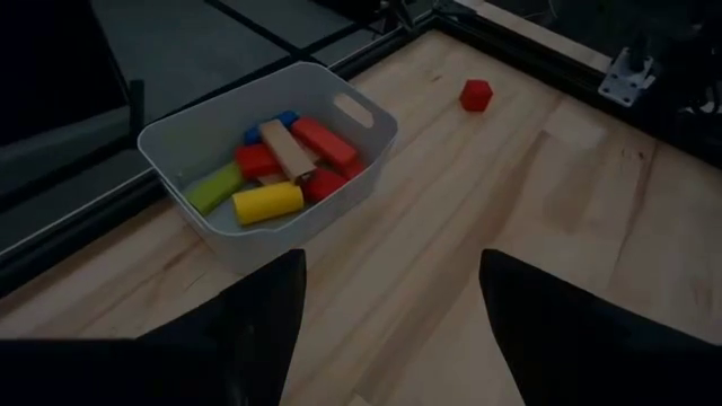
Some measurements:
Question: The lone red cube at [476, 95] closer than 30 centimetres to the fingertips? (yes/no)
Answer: No.

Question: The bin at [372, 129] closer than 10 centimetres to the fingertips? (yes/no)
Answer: No.

